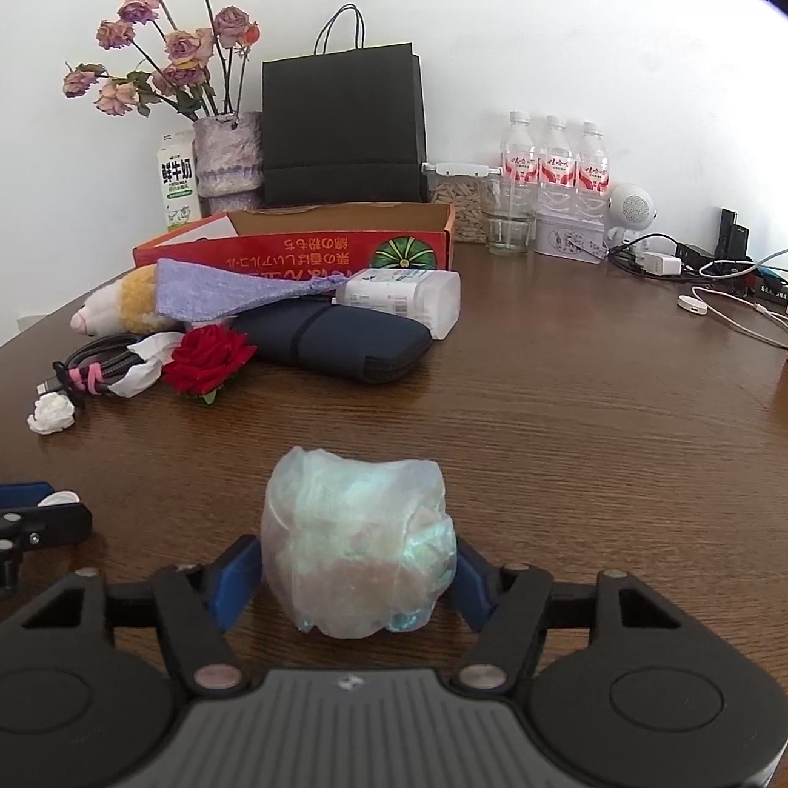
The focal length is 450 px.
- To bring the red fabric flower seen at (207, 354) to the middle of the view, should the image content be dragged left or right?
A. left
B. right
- B. right
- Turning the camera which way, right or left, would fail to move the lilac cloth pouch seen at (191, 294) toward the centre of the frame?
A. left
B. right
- B. right
